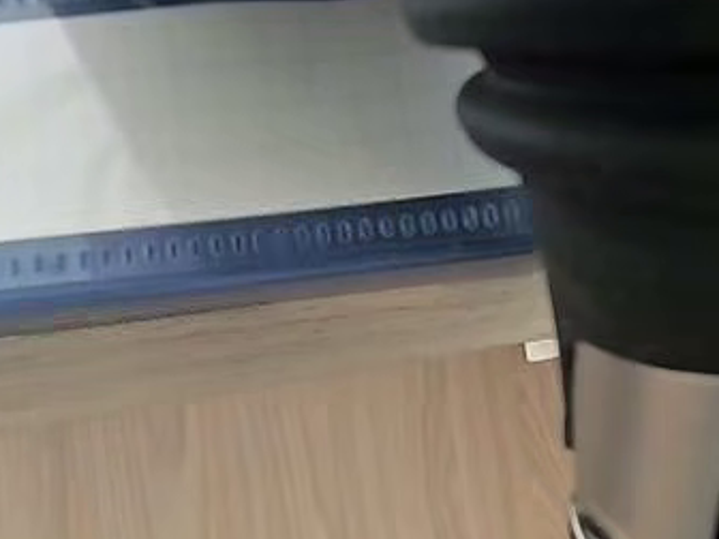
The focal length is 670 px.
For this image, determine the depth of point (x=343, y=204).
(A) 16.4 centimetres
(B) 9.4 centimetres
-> B
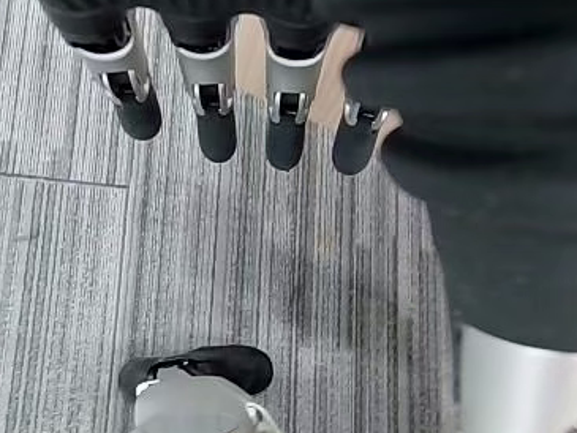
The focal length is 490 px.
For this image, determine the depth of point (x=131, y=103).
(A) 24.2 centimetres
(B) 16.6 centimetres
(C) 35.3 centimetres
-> B
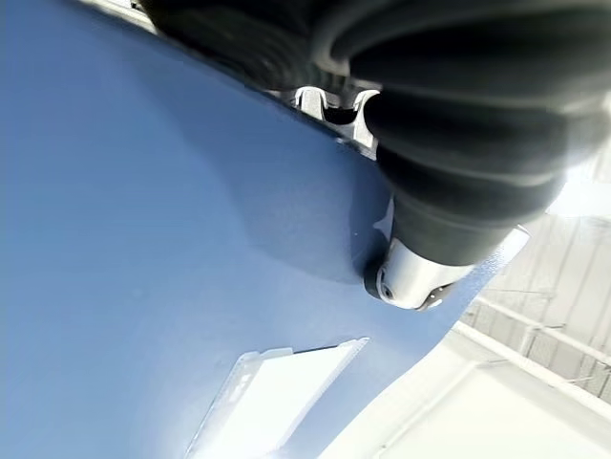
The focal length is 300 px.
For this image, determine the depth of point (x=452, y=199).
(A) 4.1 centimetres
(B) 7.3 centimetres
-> B
